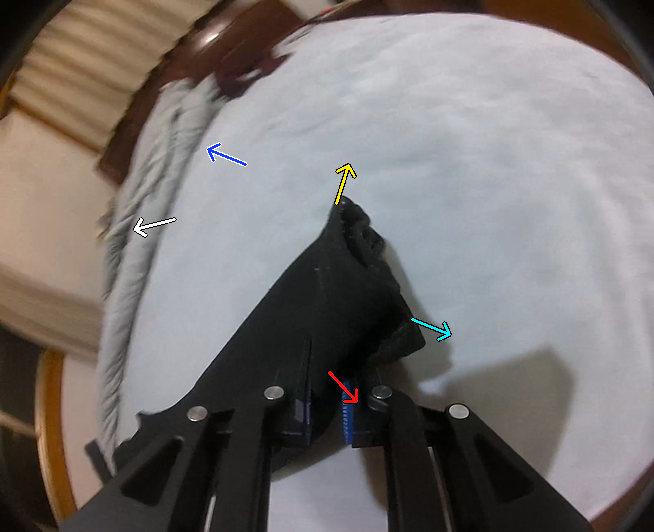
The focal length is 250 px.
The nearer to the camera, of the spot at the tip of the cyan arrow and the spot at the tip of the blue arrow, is the spot at the tip of the cyan arrow.
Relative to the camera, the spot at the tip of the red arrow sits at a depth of 3.1 inches.
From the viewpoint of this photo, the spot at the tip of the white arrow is 30.9 inches away.
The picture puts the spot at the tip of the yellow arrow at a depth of 11.1 inches.
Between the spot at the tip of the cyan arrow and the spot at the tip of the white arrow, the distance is 43.3 inches.
